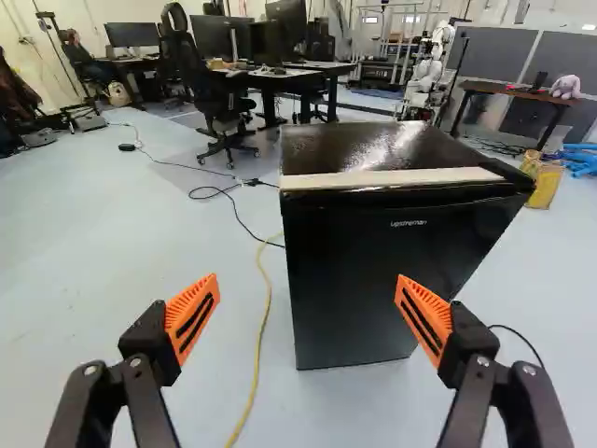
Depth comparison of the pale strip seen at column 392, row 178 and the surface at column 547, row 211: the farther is the surface at column 547, row 211.
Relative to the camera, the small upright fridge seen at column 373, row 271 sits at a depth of four hundred ninety-three millimetres.
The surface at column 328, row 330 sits six hundred sixty-three millimetres from the camera.
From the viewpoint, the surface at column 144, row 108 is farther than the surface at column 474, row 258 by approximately three thousand six hundred ninety millimetres.
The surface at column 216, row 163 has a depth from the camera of two thousand three hundred five millimetres.
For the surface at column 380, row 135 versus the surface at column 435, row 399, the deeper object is the surface at column 435, row 399.
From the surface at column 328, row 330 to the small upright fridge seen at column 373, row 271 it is two hundred eighty millimetres.
